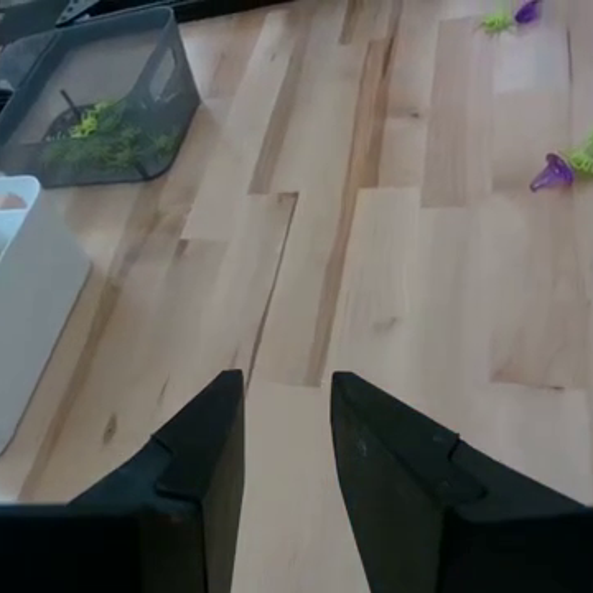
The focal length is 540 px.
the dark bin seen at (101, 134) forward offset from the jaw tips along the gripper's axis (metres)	0.355
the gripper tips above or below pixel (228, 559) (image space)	above
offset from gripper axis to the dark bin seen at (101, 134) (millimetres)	left 124 and up 36
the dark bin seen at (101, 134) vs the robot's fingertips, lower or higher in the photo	higher
